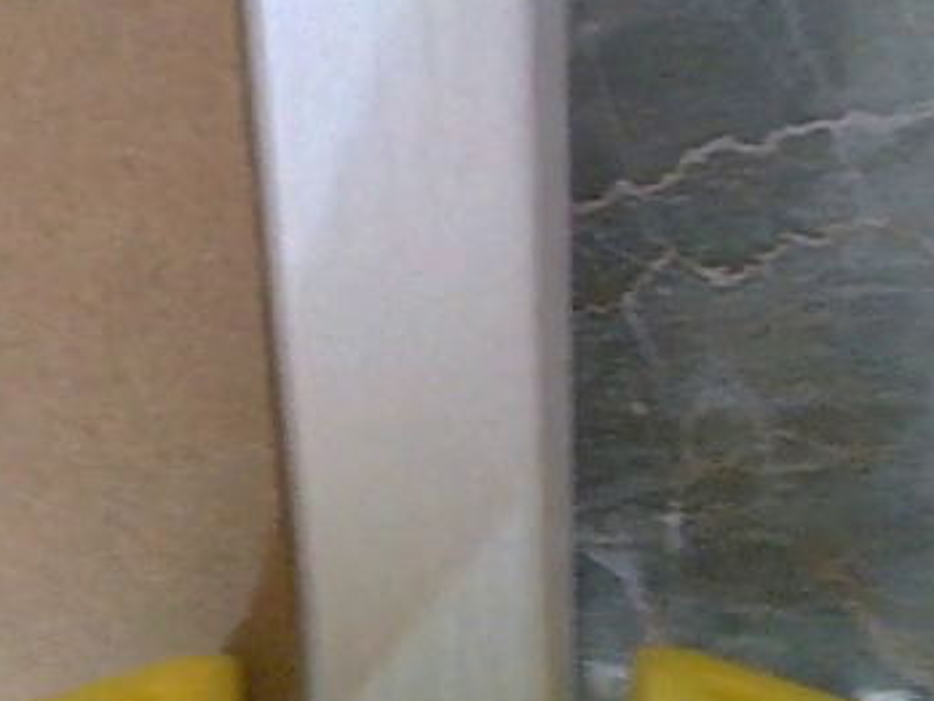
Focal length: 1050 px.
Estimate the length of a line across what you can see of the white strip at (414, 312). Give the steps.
Actual size ~ 2.2 cm
Endpoints: (276, 315), (565, 309)
Apparent size = sqrt((565 - 276)**2 + (315 - 309)**2) = 289 px
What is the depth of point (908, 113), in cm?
8.7
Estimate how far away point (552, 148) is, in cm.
7.8
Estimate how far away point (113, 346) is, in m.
0.109
